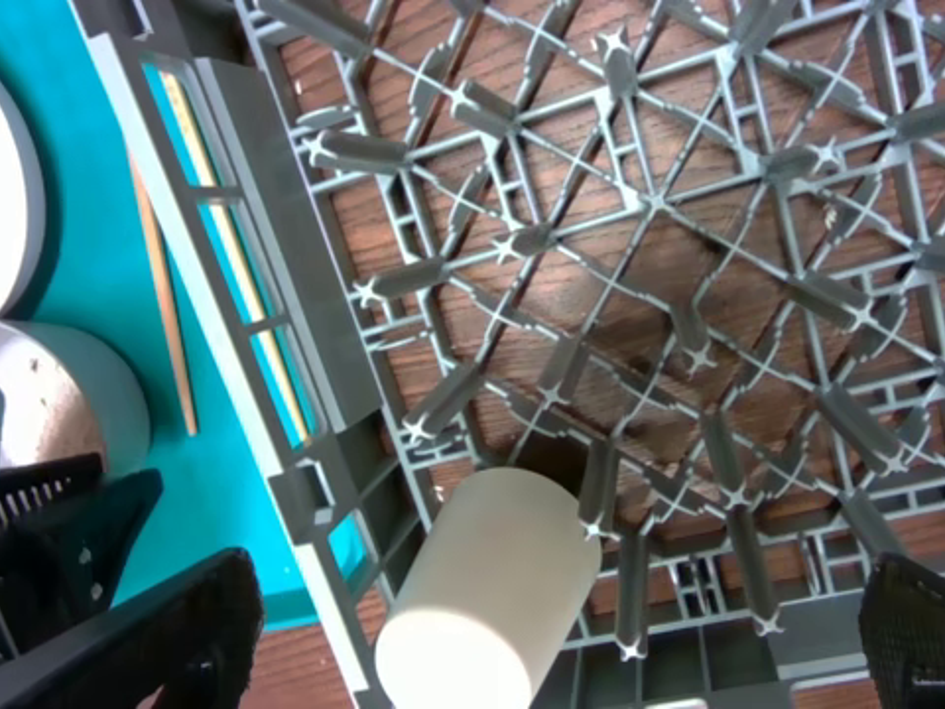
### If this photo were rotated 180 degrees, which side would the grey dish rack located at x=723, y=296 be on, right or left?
Left.

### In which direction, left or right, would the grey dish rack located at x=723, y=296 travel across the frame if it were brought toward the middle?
Left.

